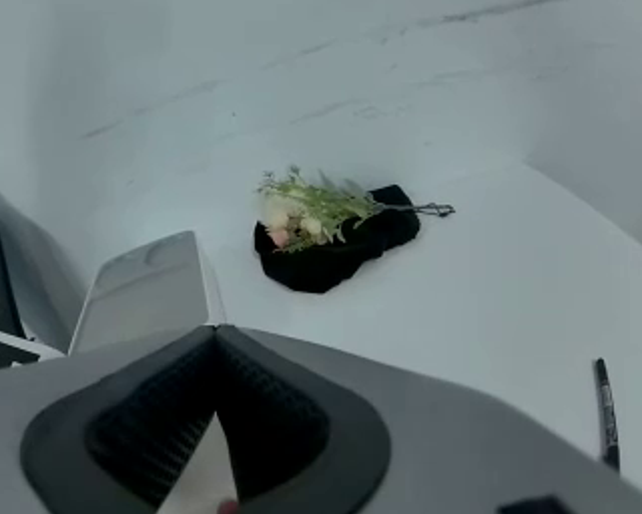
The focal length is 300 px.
depth from camera for the surface at (131,245)
Tell me briefly.

The camera is 64.3 cm from the surface at (131,245).

depth from camera for the surface at (400,97)
Tell me briefly.

The camera is 51.7 cm from the surface at (400,97).

depth from camera for the surface at (93,272)
Tell me briefly.

The camera is 68.7 cm from the surface at (93,272).

depth from camera for the surface at (15,243)
Tell me briefly.

The camera is 61.2 cm from the surface at (15,243).

depth from camera for the surface at (19,197)
Tell me briefly.

The camera is 52.8 cm from the surface at (19,197).

depth from camera for the surface at (309,153)
Tell me briefly.

The camera is 55.7 cm from the surface at (309,153).

How far away does the surface at (486,83) sit from the point where this was shot? Tell me briefly.

The depth is 52.2 cm.

